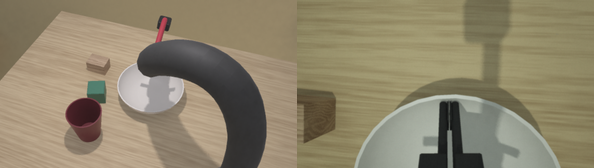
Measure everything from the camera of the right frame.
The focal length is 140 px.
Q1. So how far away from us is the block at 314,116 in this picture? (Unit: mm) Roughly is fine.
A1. 157mm.

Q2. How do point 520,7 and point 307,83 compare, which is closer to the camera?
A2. Point 520,7.

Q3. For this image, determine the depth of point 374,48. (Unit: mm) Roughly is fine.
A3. 173mm.

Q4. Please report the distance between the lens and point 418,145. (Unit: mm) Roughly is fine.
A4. 172mm.

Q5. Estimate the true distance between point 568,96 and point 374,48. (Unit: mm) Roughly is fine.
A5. 231mm.

